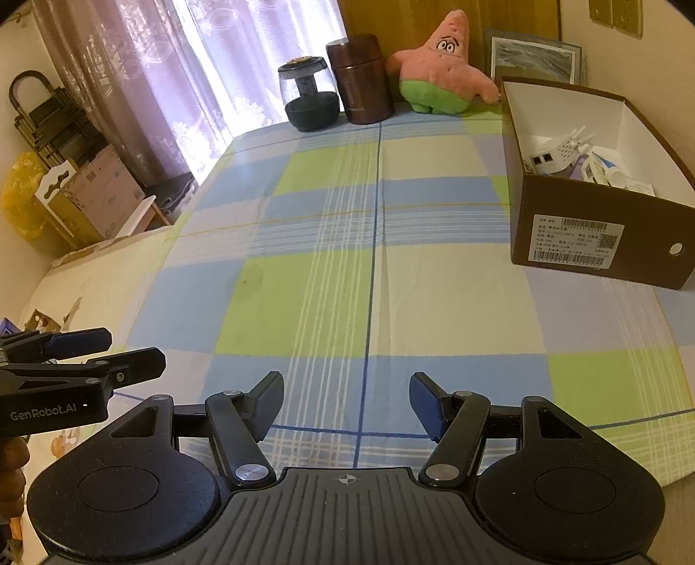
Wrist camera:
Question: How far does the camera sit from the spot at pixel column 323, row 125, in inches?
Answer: 25.5 in

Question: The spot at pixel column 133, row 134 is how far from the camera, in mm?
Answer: 1542 mm

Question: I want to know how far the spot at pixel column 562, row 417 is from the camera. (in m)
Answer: 0.070 m

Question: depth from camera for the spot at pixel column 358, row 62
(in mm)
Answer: 520 mm

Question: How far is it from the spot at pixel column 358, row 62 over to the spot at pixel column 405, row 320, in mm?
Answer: 532 mm

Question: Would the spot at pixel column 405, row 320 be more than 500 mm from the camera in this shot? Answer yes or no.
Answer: no

